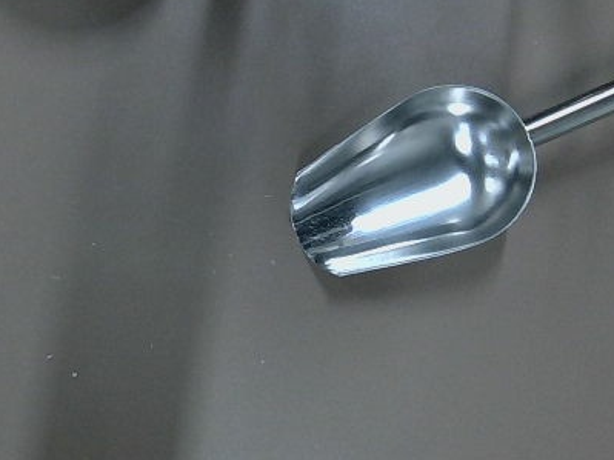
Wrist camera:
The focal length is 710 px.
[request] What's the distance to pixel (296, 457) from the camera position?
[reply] The picture puts pixel (296, 457) at a depth of 43.8cm.
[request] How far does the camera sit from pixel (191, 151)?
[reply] Pixel (191, 151) lies at roughly 45.8cm from the camera.
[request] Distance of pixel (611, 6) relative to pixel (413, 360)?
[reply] The Euclidean distance from pixel (413, 360) to pixel (611, 6) measures 26.7cm.
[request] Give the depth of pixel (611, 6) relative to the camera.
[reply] Pixel (611, 6) is at a depth of 48.2cm.
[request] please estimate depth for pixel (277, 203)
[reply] The range from the camera to pixel (277, 203) is 45.7cm.
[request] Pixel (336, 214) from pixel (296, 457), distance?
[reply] The actual distance between pixel (336, 214) and pixel (296, 457) is close to 15.2cm.
